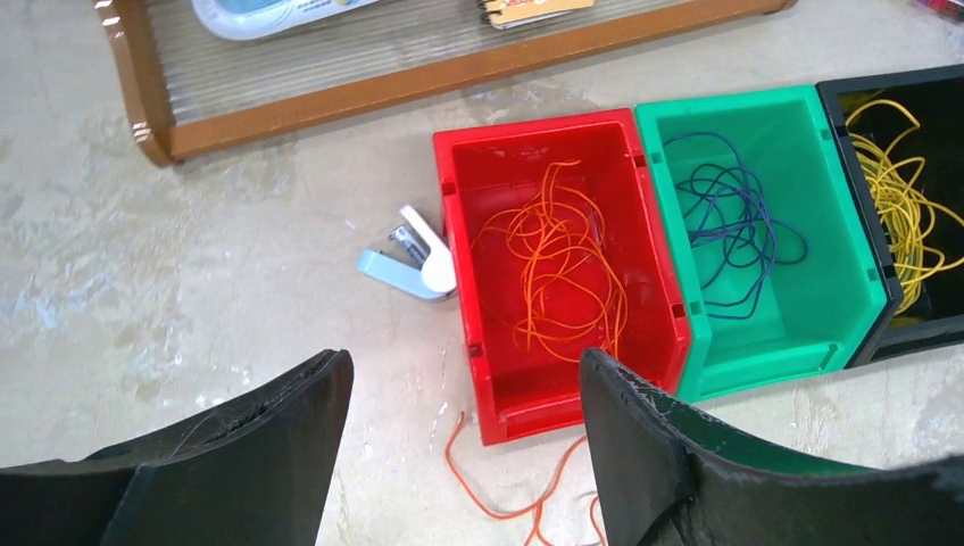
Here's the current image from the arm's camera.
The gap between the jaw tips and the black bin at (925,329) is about 33.6 cm.
